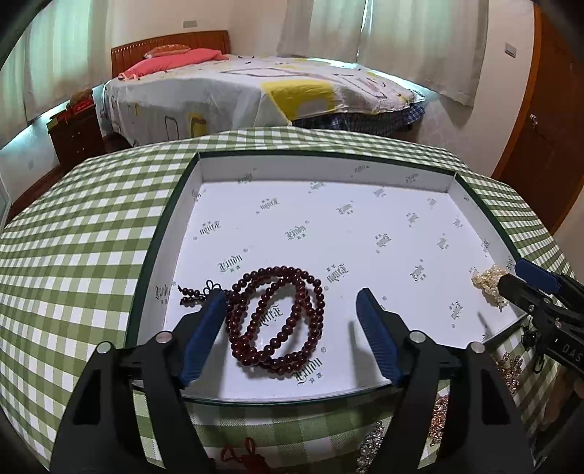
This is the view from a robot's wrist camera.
1. What depth would a depth sensor at the camera report for the spot at pixel (369, 171) (cm)?
24 centimeters.
2. Does the box at (453, 180) appear deeper in the image than the spot at pixel (431, 127)? Answer yes or no.
No.
3. Give me the range from the camera to the spot at pixel (194, 296). Answer in cm.
14 centimeters.
4. How far away from the viewer does the spot at pixel (412, 89) sit (cm)?
117 centimeters.
5. What's the length of the vector from the box at (453, 180) to the spot at pixel (412, 89) (cm)?
146 centimeters.
6. Depth estimate for the spot at pixel (337, 289), please. Answer in cm.
15 centimeters.
